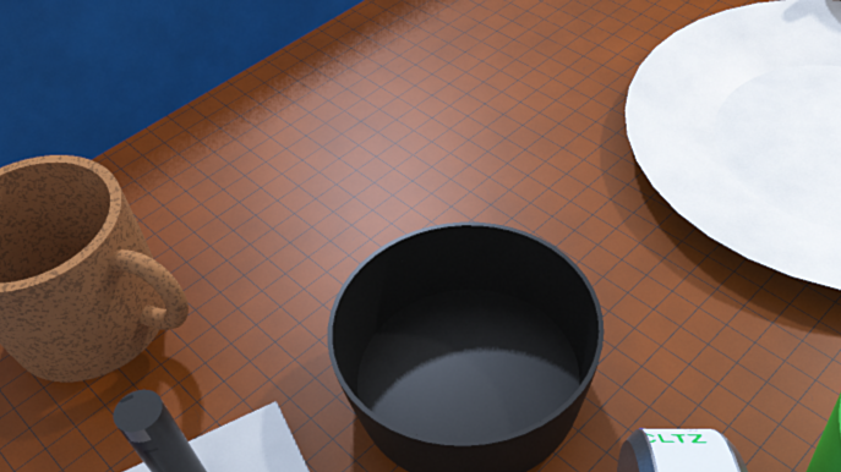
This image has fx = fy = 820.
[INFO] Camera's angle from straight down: 43°
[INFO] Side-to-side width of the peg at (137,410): 2 cm
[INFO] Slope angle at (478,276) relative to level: 82°
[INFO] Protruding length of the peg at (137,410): 6 cm
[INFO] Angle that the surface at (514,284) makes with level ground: 82°
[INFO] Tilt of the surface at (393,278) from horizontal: 83°
